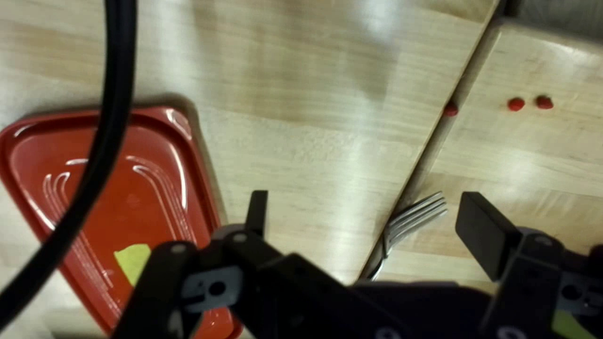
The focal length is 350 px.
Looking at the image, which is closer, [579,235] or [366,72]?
[366,72]

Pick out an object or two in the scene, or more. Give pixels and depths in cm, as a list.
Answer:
- silver fork (414, 220): 25.6 cm
- red tray (141, 202): 21.4 cm

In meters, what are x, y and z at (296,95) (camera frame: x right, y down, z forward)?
(-0.004, -0.044, 0.202)

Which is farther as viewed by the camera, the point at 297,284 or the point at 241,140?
the point at 241,140

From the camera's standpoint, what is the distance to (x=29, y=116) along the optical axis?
19.1 centimetres

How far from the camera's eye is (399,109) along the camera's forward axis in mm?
215

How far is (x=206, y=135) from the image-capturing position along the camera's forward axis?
0.21 m

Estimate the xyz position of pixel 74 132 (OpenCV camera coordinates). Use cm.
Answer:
(-12.2, -2.1, 18.6)

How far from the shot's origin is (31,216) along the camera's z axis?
21.7 centimetres

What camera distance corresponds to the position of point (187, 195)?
0.22 metres

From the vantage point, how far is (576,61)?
211mm

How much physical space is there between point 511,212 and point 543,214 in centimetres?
3.0

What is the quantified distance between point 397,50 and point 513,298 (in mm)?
149

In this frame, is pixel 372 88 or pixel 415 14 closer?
pixel 415 14

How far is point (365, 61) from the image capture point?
19.6 cm

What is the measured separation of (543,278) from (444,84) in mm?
145

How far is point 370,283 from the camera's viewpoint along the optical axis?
0.328ft

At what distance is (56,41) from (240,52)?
9.0 cm
